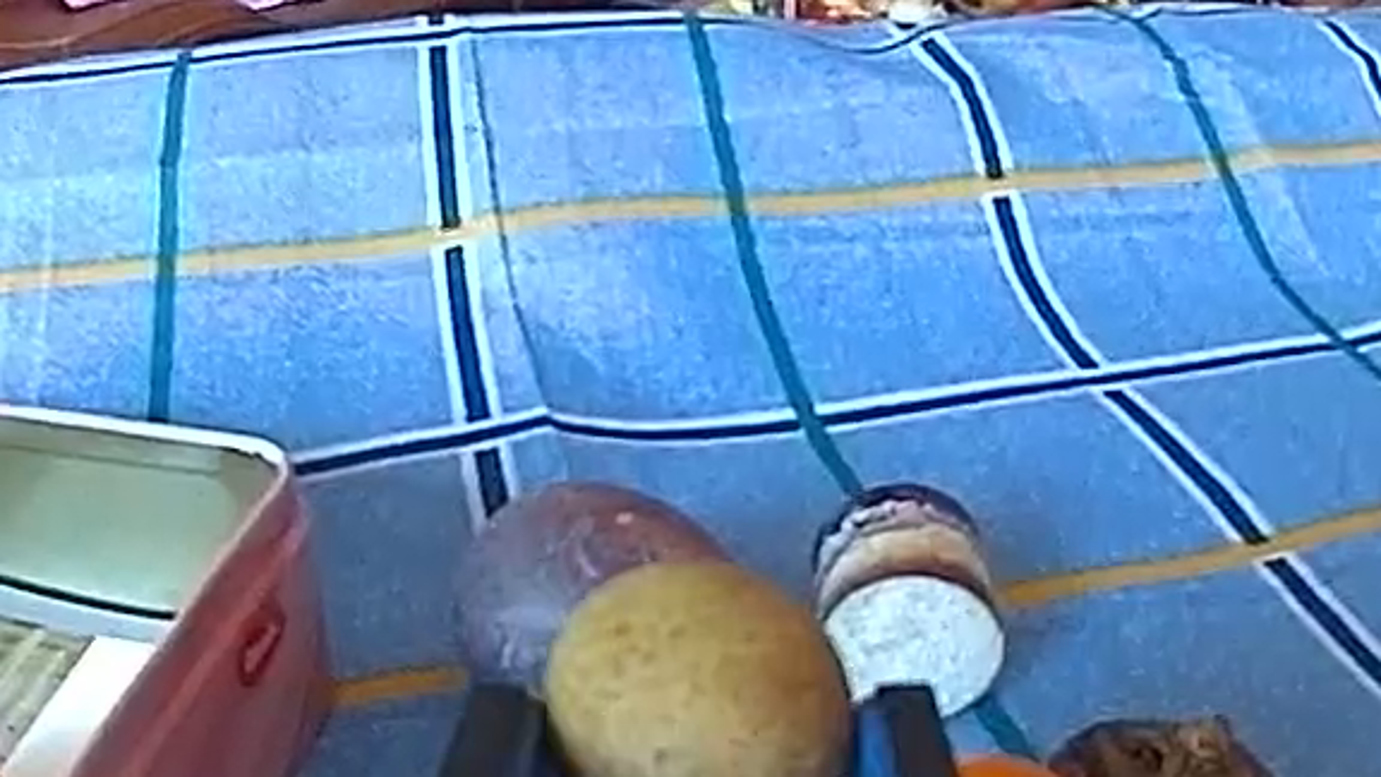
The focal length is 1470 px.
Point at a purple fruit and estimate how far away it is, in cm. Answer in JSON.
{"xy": [559, 543], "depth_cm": 22.6}
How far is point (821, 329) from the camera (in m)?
0.373
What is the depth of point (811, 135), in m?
0.416
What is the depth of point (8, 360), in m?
0.341
